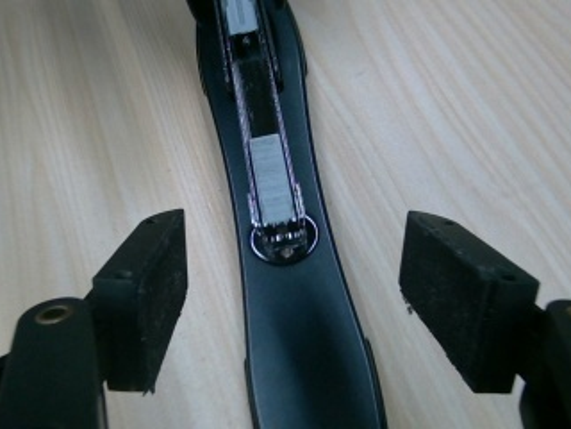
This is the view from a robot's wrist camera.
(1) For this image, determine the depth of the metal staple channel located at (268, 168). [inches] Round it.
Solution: 6 in
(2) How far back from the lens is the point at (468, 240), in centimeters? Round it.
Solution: 8 cm
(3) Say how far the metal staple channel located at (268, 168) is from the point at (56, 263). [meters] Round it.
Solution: 0.12 m
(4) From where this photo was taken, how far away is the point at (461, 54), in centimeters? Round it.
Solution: 20 cm
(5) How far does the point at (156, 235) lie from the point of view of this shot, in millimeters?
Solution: 83 mm
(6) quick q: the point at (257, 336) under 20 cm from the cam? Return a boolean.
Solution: True
